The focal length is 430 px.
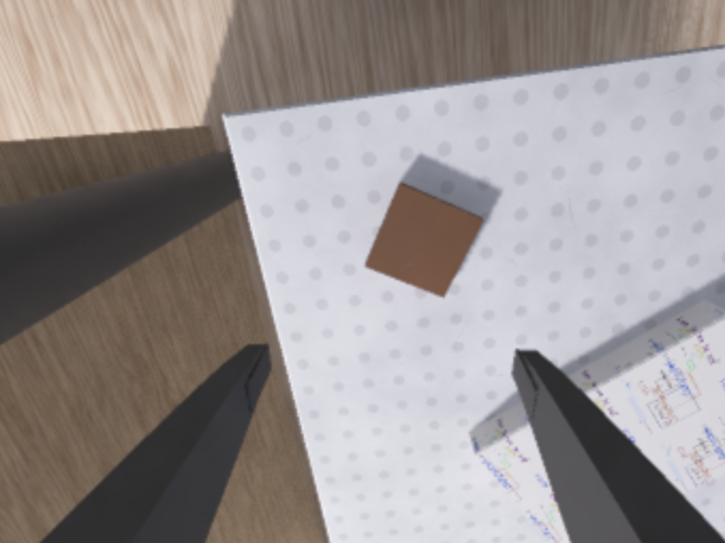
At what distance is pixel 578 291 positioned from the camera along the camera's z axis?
271 mm

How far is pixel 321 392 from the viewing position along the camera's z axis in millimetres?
305

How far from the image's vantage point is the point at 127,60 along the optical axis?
0.92 m

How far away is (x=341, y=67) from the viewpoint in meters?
0.91

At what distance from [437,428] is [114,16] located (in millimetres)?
1001

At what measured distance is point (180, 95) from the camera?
37.03 inches

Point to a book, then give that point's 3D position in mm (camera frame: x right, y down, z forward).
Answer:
(661, 405), at (199, 89, 271)

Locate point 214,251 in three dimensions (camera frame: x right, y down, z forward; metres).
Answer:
(-0.293, -0.038, 0.889)

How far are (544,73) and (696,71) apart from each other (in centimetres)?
8.1

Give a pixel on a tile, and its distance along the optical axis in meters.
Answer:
(422, 240), 0.254 meters

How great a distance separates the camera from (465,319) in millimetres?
281

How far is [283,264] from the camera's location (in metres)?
0.27

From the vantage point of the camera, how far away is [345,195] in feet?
0.84

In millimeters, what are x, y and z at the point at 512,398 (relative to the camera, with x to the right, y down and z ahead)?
(109, 92, 300)
